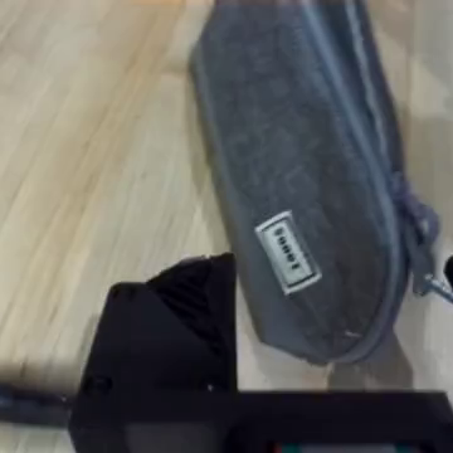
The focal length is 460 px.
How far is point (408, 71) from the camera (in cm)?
36.9
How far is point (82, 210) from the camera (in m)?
0.246
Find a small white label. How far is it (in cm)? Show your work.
Position in the image: (296, 268)
Opposite edges: (270, 218), (304, 287)
Size in the image = sqrt((304 - 270)**2 + (287 - 218)**2) = 77 px
Real size ~ 3.7 cm
Distance = focal length * real size / size in the image = 460 * 3.7 / 77 = 22.1 cm
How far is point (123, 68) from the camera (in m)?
0.290
